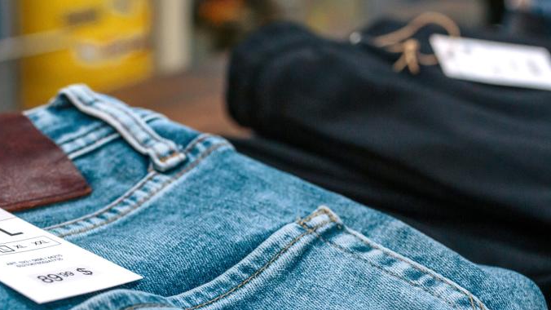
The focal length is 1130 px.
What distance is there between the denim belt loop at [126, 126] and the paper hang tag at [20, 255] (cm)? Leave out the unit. 8.0
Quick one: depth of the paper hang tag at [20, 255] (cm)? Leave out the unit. 31.4
